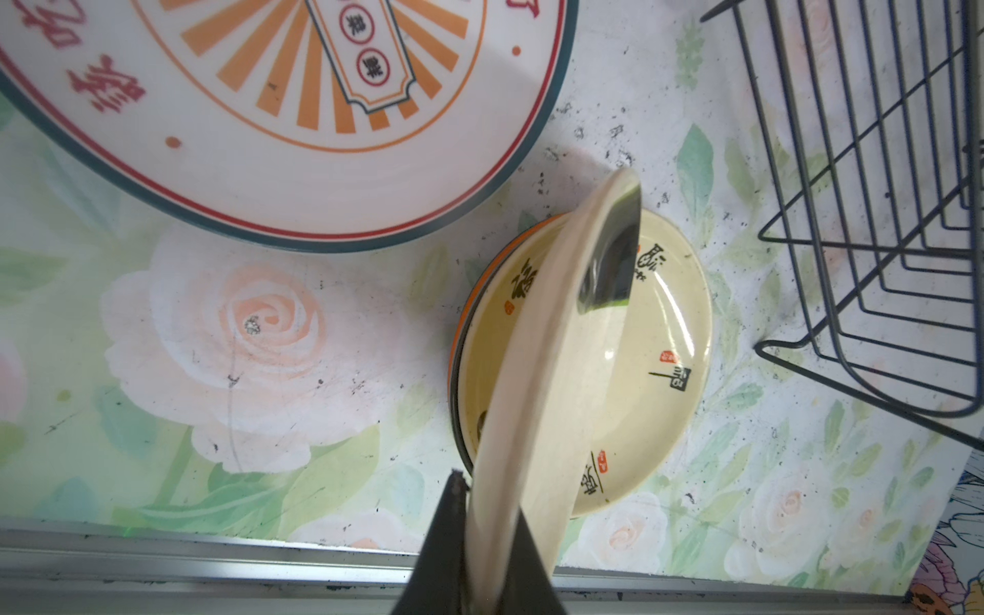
Along the direction of approach, how far does the orange sunburst motif @ (271, 67) lie ahead of the tips? In cm, please.
=> 7.1
Which direction, left or right, aligns the end effector with the cream round character-printed plate @ (309, 124)?
=> left
By how much, and which way, is the orange sunburst motif @ (271, 67) off to the side of the gripper? In cm, please. Positive means right.
=> -6.6
Compute the depth of the cream round character-printed plate @ (309, 124) in camera coordinates. In cm, please.
=> 11.9
